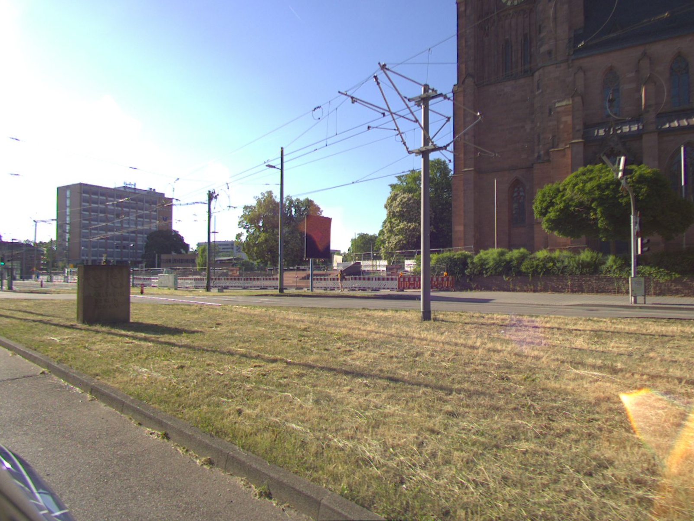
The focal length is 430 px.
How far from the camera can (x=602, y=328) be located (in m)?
11.1

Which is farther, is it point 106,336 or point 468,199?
point 468,199

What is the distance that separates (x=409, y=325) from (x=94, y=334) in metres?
8.00

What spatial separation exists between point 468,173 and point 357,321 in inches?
1324

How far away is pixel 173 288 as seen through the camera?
133 ft

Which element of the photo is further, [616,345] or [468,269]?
[468,269]

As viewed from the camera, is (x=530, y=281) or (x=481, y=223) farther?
(x=481, y=223)

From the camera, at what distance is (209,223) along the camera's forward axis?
121 ft

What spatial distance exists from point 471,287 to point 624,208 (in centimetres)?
1148

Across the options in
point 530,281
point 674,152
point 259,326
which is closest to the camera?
point 259,326

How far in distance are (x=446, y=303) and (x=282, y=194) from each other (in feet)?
43.8

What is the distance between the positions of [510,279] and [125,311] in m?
24.3

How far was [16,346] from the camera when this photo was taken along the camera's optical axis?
864 centimetres

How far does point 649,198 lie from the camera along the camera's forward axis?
72.1 feet

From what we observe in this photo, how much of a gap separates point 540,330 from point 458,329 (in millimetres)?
2065

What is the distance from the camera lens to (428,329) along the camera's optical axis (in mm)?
11514

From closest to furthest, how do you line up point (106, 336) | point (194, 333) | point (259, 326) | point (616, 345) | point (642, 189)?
point (616, 345) → point (106, 336) → point (194, 333) → point (259, 326) → point (642, 189)

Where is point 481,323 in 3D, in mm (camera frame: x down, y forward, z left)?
(1851, 12993, -4099)

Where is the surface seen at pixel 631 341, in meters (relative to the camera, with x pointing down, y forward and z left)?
(1.70, 9.01, -6.11)

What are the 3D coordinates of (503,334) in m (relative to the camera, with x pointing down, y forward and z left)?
(1.74, 10.22, -3.76)

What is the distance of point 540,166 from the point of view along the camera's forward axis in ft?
132

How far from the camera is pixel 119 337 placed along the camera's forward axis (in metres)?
10.2

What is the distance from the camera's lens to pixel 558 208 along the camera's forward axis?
25.3 m
